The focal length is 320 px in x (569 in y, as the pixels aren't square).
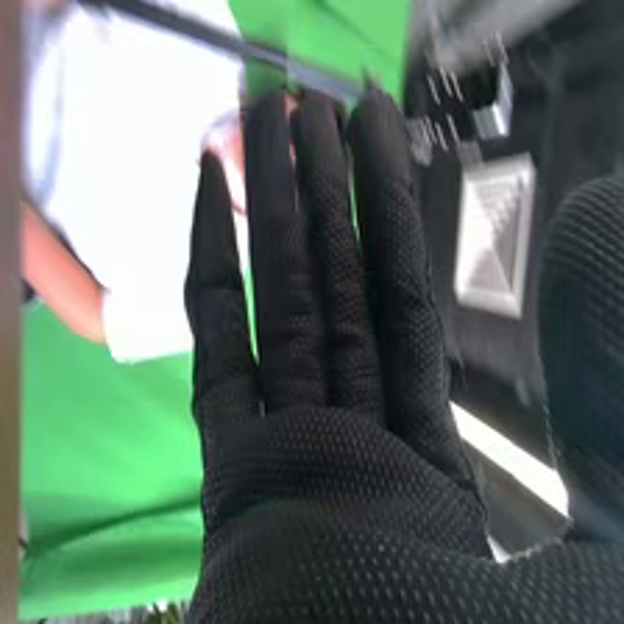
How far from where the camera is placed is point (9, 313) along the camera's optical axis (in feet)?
1.131

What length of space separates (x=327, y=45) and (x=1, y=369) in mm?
1092

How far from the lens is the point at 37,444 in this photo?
1.148 m

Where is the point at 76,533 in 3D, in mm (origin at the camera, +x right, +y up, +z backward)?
(-918, -485, -1200)

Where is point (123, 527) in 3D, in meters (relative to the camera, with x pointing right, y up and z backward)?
(-0.778, -0.500, -1.272)

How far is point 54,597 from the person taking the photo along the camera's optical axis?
119.5 cm

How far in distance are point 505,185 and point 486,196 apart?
0.130 m

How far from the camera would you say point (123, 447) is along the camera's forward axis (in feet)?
3.967

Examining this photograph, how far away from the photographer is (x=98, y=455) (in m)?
1.195

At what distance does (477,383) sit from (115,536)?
2124 millimetres

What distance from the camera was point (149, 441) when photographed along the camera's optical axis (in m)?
1.231

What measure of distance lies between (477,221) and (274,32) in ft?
4.648

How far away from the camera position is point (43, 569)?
119.4 centimetres

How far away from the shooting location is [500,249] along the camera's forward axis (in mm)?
1794

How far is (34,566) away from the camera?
1183 mm

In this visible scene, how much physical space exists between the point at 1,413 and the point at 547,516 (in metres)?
2.116

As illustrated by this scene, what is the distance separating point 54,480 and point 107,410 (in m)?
0.248

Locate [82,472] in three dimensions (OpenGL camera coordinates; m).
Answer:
(-0.890, -0.349, -1.191)
